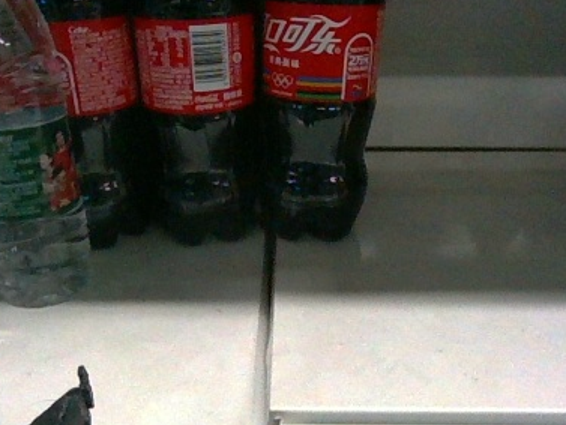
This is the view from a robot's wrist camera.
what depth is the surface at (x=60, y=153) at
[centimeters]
34.7 cm.

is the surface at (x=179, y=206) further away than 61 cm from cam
No

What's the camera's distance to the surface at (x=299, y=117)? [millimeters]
Approximately 400 mm.

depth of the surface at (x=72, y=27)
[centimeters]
Around 37.1 cm.

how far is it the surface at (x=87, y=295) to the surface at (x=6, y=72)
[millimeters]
145 mm or so.

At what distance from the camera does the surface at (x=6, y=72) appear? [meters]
About 0.317 m.

